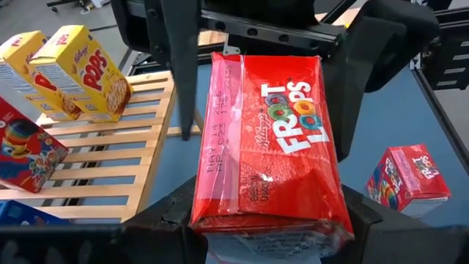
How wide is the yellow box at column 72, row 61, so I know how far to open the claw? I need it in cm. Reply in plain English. The breadth of the yellow box at column 72, row 61 is about 8.2 cm.
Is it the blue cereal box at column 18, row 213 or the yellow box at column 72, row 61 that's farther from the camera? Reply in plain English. In terms of distance to the camera, between the blue cereal box at column 18, row 213 and the yellow box at column 72, row 61 the larger belongs to the yellow box.
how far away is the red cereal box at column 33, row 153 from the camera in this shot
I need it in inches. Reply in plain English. From the viewpoint of this photo, the red cereal box at column 33, row 153 is 12.1 in away.
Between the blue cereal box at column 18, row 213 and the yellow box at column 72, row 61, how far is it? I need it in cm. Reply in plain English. From the yellow box at column 72, row 61 to the blue cereal box at column 18, row 213 it is 20.2 cm.
